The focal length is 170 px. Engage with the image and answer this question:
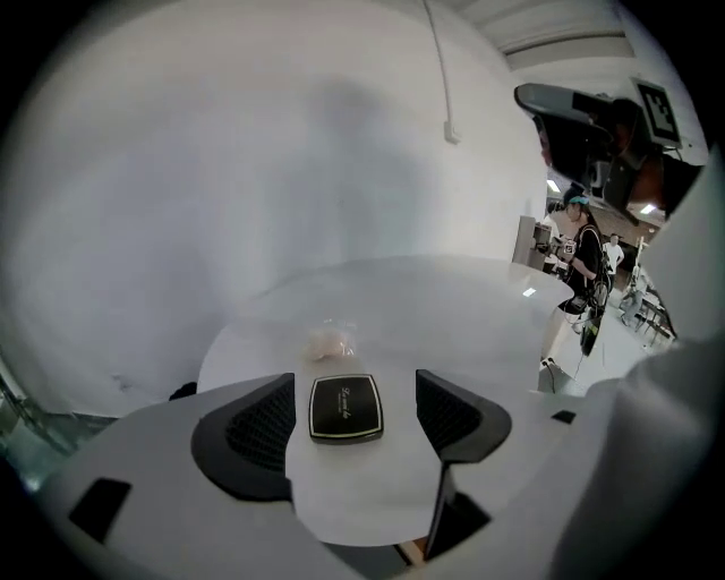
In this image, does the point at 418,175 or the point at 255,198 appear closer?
the point at 255,198

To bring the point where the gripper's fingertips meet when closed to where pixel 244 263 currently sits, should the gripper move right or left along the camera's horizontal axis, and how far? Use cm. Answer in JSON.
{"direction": "left", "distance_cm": 36.6}

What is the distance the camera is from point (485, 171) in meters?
0.708

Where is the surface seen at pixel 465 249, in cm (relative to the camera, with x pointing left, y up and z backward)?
(-56.0, 21.3, -82.9)

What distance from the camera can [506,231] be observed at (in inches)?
37.79

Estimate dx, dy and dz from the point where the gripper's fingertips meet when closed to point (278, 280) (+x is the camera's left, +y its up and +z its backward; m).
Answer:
(0.278, 0.082, -0.413)

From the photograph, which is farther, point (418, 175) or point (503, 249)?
point (503, 249)

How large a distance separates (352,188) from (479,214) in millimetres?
743

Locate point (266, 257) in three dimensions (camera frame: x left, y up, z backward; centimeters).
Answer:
(29.1, 9.7, -48.3)

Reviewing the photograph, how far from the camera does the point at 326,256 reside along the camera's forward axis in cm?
56.2

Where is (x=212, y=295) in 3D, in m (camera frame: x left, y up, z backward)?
(0.476, -0.019, -0.445)

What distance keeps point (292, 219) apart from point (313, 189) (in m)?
0.110

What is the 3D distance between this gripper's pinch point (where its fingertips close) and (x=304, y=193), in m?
0.522

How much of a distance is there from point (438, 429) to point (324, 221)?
55.7 cm

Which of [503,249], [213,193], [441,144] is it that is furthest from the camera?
[503,249]

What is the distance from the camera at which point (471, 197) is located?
2.394 ft

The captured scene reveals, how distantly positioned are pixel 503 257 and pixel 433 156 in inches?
37.00

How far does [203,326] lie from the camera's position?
45.8 centimetres

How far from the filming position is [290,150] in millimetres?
394

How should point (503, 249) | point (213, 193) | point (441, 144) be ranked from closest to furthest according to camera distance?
point (213, 193)
point (441, 144)
point (503, 249)

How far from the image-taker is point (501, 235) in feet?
3.085

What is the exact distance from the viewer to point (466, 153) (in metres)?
0.624

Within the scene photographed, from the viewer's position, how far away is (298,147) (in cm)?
39.9

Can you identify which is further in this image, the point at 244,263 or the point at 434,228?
the point at 434,228

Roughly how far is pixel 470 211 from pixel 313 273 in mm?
836

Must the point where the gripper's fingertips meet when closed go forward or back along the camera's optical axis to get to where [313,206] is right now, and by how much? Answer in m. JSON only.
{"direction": "forward", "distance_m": 0.378}

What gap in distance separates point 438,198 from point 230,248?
0.810 metres
